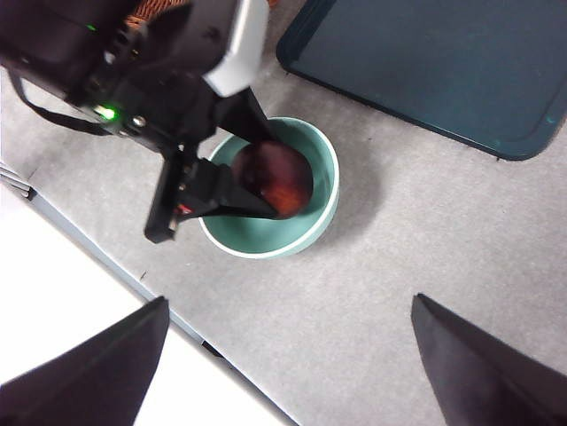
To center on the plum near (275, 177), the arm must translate left.
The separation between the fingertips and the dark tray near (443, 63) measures 30.9 cm.
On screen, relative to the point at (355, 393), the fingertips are higher.
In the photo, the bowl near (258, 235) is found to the left of the gripper.
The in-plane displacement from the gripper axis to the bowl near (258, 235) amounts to 2.8 cm to the left and 7.0 cm down.
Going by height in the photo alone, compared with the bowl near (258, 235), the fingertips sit lower.
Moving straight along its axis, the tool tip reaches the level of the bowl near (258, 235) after 20.6 cm.
